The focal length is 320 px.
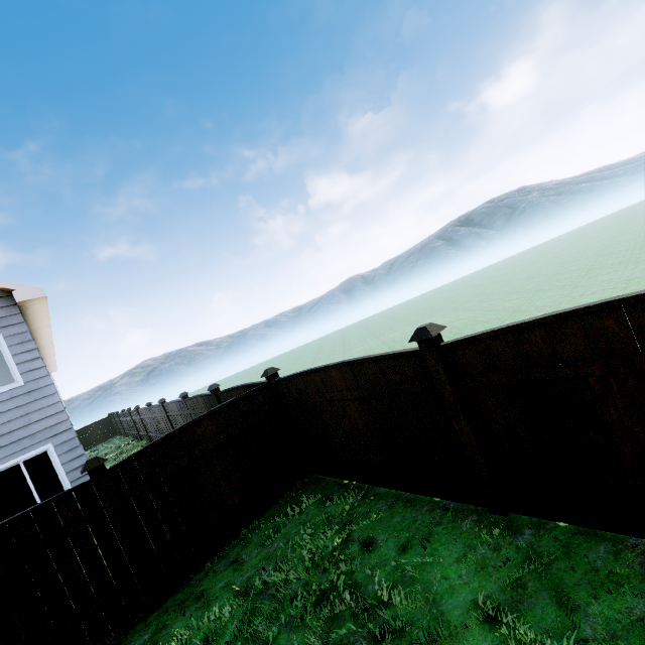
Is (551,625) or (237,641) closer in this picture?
(551,625)

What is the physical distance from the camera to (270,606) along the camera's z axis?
12.1 feet

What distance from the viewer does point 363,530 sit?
424 cm

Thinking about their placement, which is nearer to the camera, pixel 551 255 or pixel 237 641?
pixel 237 641

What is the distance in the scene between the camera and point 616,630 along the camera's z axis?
88.1 inches

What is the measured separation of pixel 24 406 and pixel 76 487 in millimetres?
5565

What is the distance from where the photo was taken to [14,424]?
7793 millimetres

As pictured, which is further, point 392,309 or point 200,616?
point 392,309

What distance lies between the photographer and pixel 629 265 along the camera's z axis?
13031mm

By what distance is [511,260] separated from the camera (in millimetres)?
39625

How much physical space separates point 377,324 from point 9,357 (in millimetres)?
28269

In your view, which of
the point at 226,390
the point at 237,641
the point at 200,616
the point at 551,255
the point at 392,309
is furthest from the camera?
the point at 392,309

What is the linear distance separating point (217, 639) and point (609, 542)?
4.05 m

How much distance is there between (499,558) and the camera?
3.08m

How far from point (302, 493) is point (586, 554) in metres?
4.18

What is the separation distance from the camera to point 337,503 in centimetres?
507

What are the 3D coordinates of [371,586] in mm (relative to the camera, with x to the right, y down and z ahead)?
(513, 2766, 3385)

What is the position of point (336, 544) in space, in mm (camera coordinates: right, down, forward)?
(176, 2880, 4180)

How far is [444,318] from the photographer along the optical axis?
60.6 ft

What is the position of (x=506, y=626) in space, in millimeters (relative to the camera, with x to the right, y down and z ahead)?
(1444, 2385, 2531)

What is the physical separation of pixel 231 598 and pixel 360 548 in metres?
1.75

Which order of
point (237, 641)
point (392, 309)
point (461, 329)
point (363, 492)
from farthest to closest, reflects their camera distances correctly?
point (392, 309) > point (461, 329) > point (363, 492) > point (237, 641)

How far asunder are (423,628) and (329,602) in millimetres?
972
